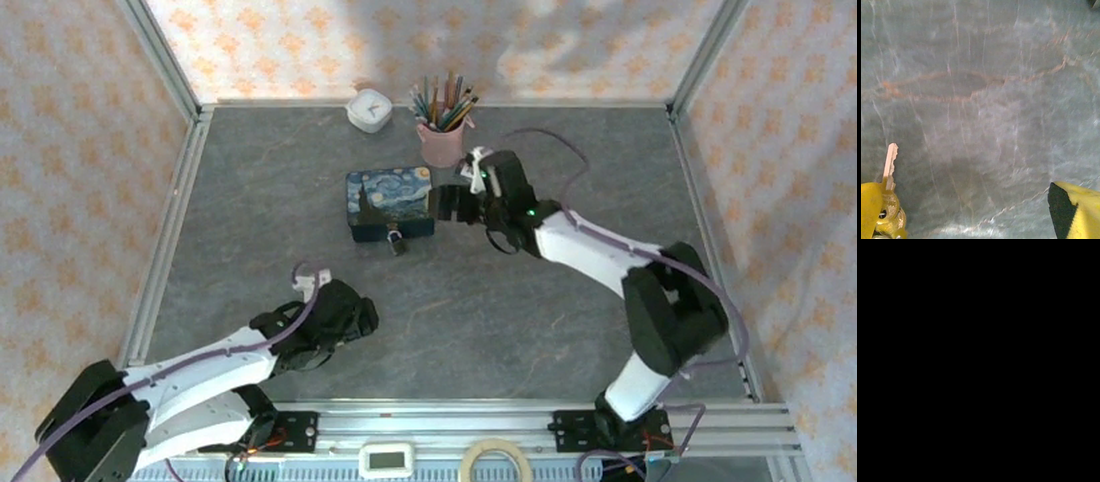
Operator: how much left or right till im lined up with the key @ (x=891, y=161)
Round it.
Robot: left 4 centimetres
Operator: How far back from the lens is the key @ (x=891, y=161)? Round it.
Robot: around 10 centimetres
